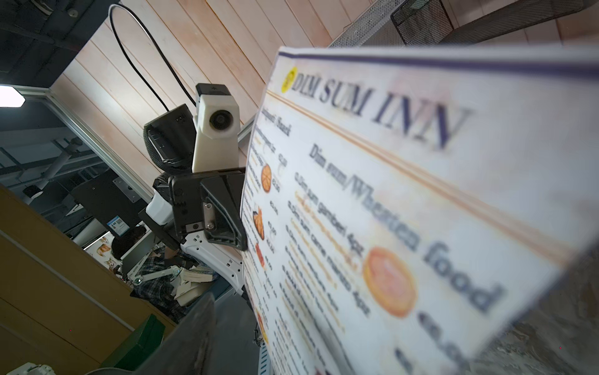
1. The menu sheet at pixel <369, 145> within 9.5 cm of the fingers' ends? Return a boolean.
True
